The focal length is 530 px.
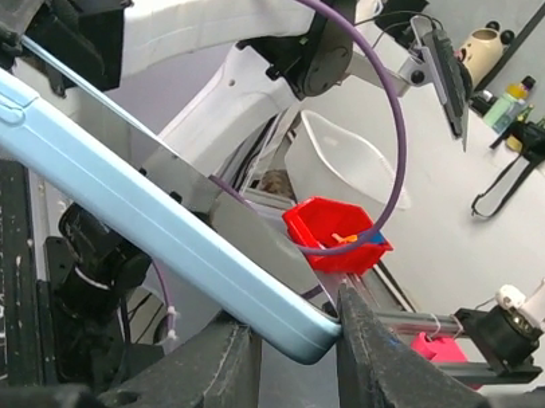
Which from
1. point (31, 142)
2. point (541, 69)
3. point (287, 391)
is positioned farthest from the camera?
point (541, 69)

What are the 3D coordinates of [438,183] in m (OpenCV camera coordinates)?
(0.827, -0.103, 2.581)

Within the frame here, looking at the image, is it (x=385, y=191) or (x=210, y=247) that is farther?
(x=385, y=191)

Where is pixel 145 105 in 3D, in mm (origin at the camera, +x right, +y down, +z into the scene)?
(-184, -143, 788)

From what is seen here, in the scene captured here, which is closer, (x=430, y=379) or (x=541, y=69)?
(x=430, y=379)

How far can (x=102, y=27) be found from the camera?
1.004ft

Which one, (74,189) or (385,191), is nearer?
(74,189)

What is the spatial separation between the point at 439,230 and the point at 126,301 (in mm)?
2148

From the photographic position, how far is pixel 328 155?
143.6 centimetres

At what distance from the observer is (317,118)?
1421mm

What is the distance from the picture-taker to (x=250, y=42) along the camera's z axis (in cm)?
48.8

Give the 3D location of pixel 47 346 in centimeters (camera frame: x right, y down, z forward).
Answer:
(-22.2, 14.2, 52.4)

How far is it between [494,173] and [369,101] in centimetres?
78.9

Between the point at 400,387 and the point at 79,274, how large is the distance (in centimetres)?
50.7

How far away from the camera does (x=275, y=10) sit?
411 millimetres

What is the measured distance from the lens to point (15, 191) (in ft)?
2.214

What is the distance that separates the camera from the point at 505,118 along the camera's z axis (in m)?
2.443

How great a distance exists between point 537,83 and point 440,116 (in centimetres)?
51.7

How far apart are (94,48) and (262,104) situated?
200mm

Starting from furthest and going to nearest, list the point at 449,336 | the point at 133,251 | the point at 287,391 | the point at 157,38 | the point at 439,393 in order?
the point at 449,336, the point at 287,391, the point at 133,251, the point at 157,38, the point at 439,393

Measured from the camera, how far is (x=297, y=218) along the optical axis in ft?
3.021

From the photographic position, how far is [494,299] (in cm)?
100.1

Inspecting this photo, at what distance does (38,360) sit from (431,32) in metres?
0.615
